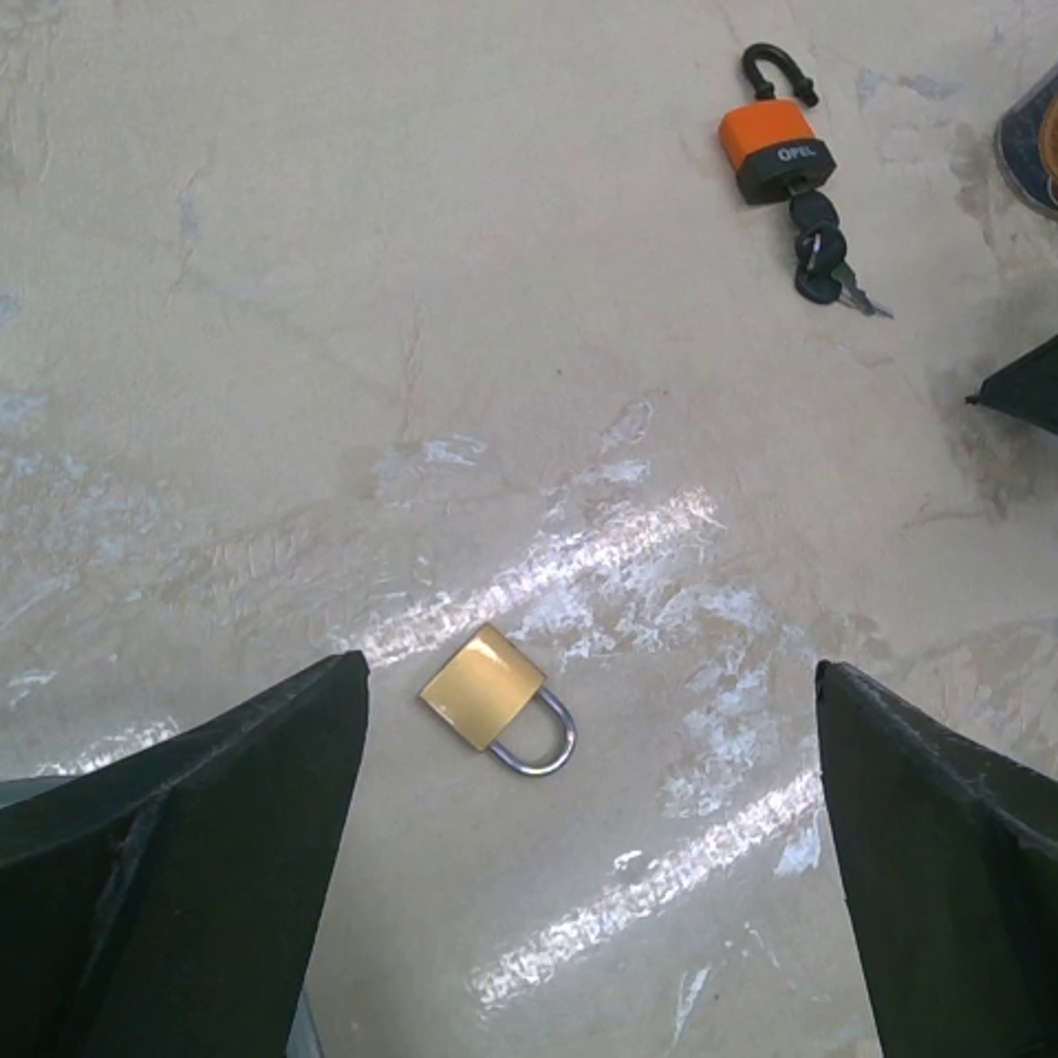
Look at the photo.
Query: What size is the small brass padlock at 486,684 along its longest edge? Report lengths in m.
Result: Around 0.058 meters, longest side.
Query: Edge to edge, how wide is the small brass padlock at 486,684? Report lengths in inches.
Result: 1.4 inches or so.
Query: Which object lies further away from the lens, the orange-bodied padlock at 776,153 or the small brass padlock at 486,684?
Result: Farther: the orange-bodied padlock
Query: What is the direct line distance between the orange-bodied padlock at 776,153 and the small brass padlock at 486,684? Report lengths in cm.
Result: Close to 27.1 centimeters.
